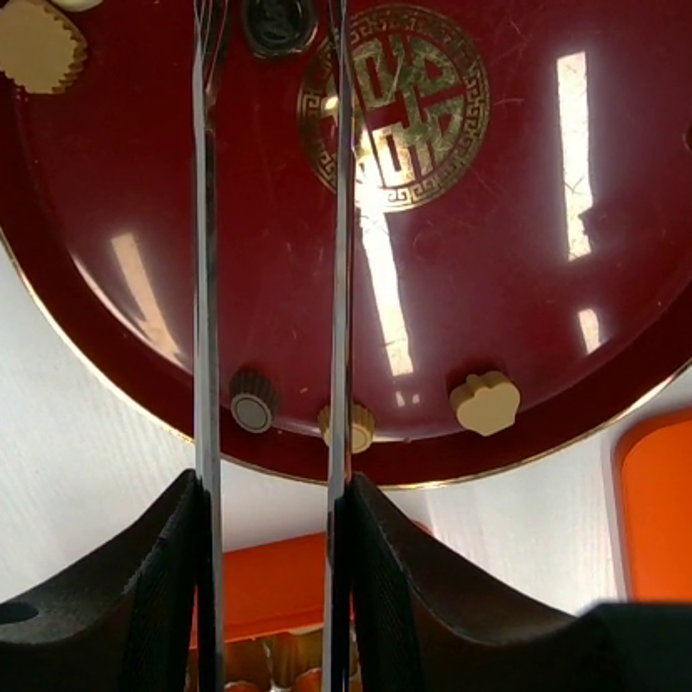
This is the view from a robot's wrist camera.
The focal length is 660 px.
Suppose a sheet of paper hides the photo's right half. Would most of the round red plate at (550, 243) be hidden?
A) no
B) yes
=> B)
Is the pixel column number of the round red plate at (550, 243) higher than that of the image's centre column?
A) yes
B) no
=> A)
